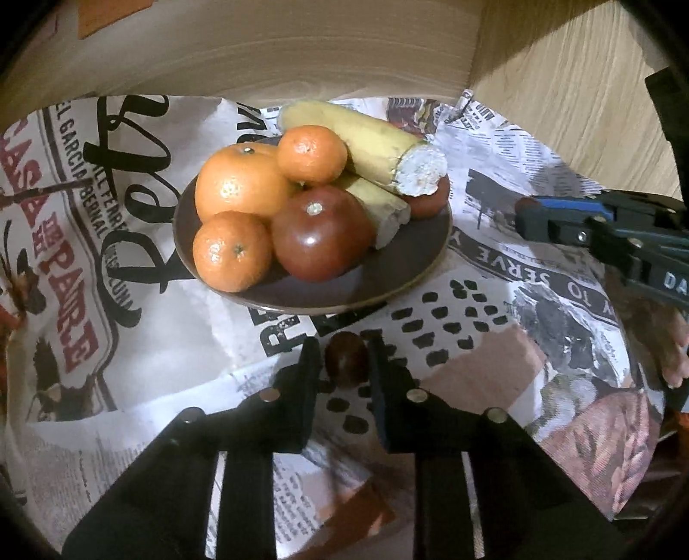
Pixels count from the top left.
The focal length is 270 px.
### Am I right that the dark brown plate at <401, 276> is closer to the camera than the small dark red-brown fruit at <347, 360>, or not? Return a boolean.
False

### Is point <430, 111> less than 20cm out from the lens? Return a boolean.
False

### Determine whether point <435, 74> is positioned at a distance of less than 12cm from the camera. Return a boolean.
False

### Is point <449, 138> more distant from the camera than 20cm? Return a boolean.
True

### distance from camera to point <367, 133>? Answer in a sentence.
The depth is 12.0cm.

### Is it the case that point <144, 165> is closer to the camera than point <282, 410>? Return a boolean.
False

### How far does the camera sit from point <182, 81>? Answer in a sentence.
I'd say 17.7cm.

